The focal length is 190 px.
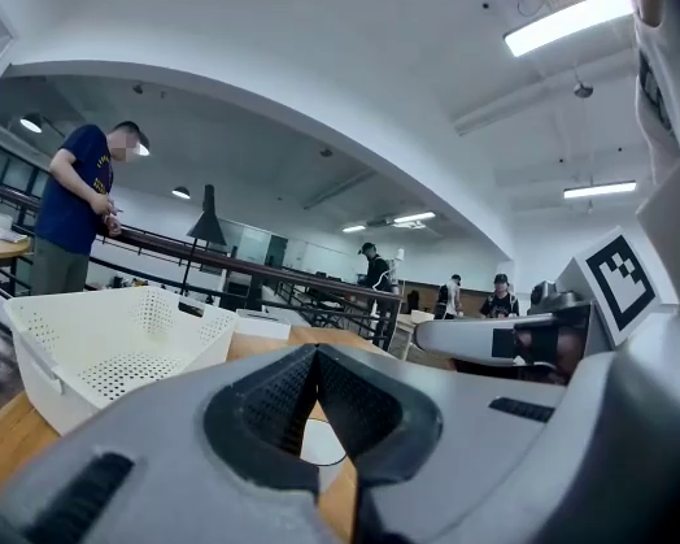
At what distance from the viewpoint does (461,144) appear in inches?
90.49

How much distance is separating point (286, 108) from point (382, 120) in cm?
96.1

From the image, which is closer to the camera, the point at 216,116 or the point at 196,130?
the point at 216,116

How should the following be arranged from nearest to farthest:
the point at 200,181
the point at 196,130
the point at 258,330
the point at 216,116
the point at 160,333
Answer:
the point at 160,333, the point at 258,330, the point at 216,116, the point at 196,130, the point at 200,181

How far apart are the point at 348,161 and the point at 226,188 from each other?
3.551m

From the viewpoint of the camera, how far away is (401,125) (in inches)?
65.99

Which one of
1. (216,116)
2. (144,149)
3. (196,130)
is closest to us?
(144,149)

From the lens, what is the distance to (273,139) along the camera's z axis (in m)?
3.027

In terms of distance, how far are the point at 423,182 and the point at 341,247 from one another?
4.568 m

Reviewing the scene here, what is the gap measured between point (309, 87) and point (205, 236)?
4.913ft

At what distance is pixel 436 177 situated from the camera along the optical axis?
1936mm

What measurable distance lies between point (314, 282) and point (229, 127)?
138.90 inches

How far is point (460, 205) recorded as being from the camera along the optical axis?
7.174 ft

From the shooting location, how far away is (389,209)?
5.322 meters

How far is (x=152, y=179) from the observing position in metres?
3.512

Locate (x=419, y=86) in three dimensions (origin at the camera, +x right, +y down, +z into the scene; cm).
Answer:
(111.6, -231.3, 180.4)

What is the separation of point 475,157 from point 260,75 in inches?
125.50

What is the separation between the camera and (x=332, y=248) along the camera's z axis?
6185mm

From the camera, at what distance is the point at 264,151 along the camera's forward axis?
3417 millimetres

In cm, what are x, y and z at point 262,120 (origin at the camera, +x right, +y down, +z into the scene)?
(-123.4, -253.0, 251.4)

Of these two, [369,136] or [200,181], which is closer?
[369,136]

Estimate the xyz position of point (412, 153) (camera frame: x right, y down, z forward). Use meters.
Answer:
(0.757, -1.163, 1.727)

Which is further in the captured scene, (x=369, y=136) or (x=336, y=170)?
(x=336, y=170)
